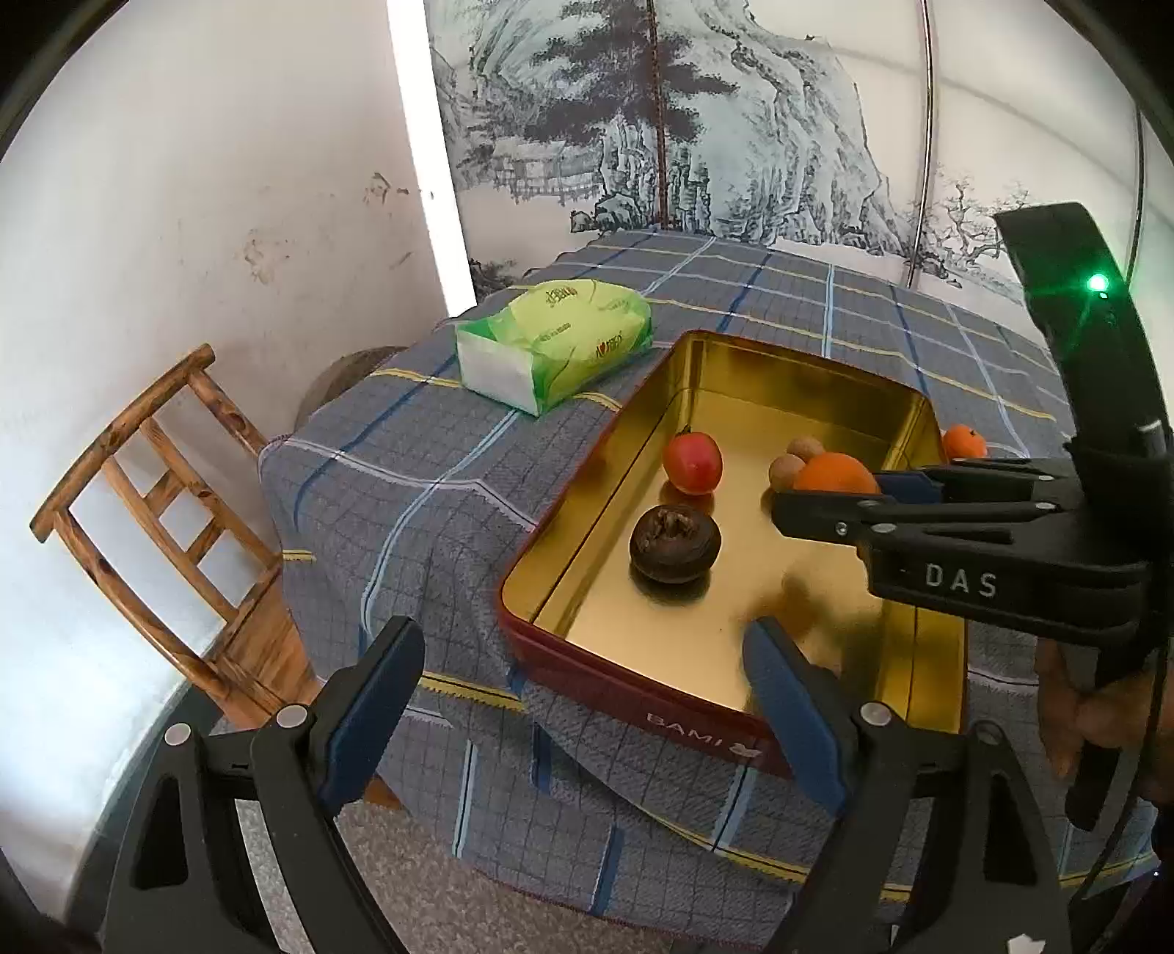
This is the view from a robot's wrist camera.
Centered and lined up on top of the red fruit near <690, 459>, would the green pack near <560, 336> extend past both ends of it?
yes

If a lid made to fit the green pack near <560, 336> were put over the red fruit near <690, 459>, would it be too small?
no

